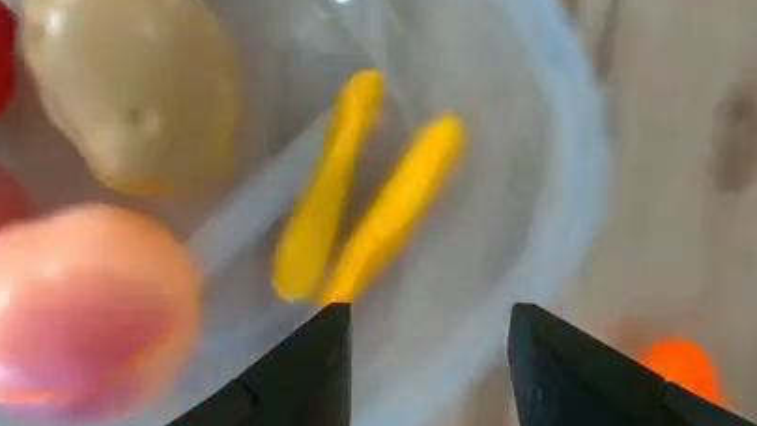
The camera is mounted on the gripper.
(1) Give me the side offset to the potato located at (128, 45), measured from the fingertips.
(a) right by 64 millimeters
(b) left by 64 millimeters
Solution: (b)
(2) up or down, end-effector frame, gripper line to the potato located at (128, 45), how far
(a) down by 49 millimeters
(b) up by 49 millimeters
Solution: (b)
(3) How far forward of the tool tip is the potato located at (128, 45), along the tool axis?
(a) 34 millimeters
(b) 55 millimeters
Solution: (a)
